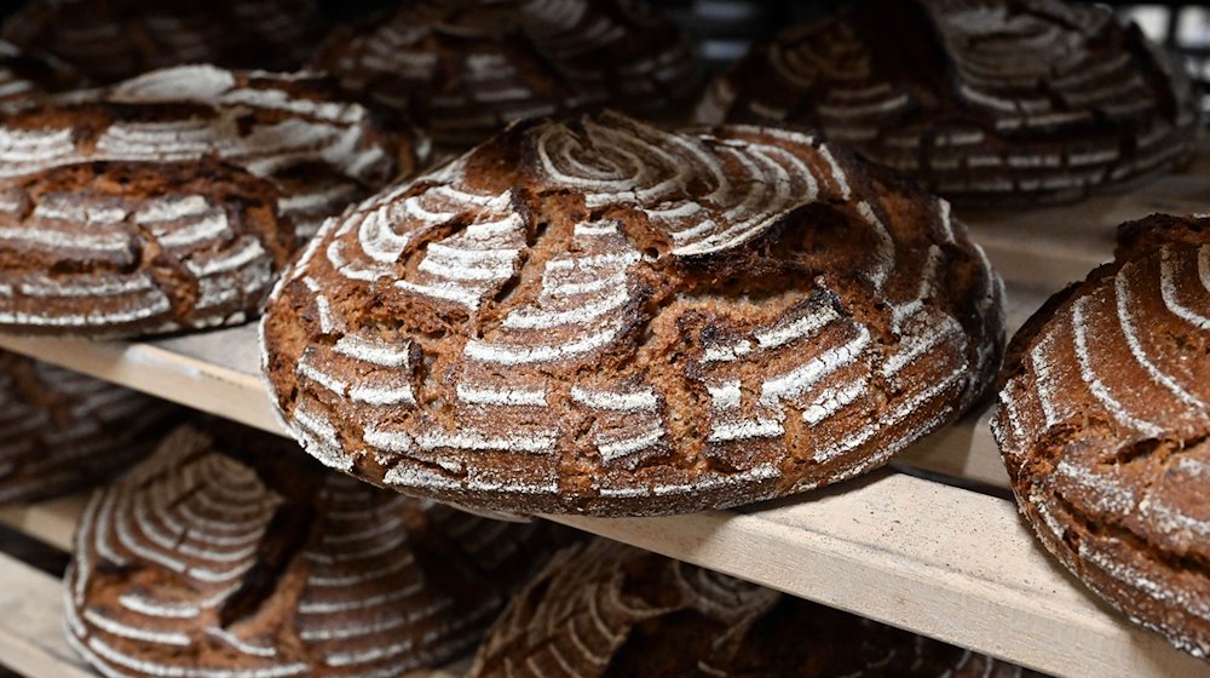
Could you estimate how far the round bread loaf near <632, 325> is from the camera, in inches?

about 24.9in

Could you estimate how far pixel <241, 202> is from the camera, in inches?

about 31.3in

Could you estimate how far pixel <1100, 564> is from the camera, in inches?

about 22.6in

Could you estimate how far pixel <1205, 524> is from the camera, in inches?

about 21.8in

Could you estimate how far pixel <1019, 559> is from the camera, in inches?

about 23.8in

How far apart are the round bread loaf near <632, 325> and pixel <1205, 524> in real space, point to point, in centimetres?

about 19.7cm

